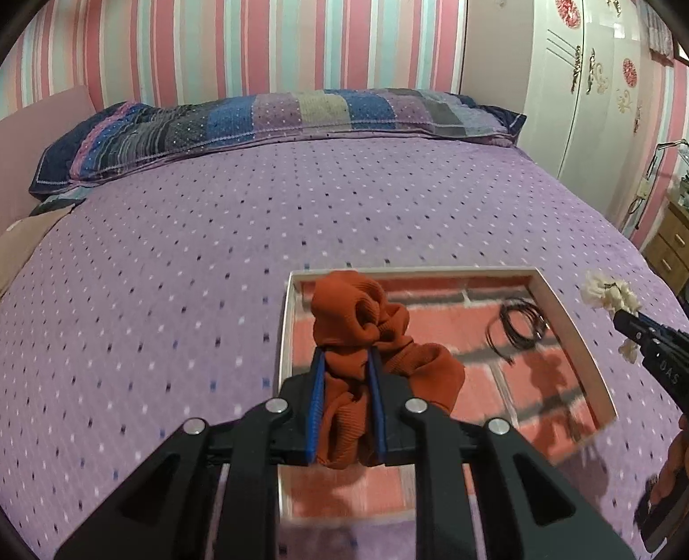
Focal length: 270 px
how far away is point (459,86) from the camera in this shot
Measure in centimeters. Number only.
125.9
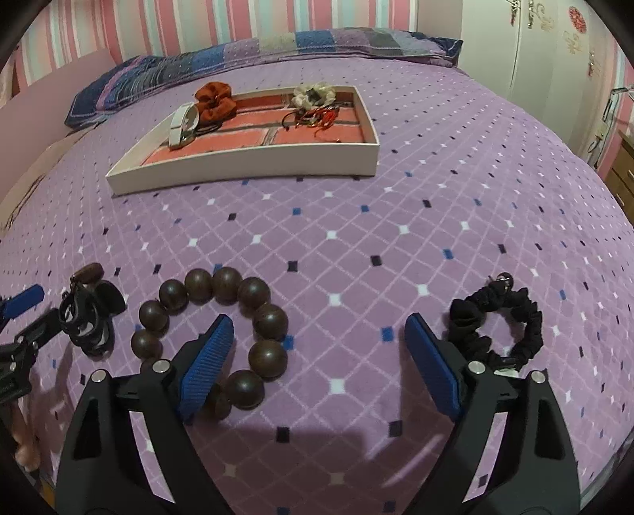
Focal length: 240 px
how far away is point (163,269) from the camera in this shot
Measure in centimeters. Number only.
15.8
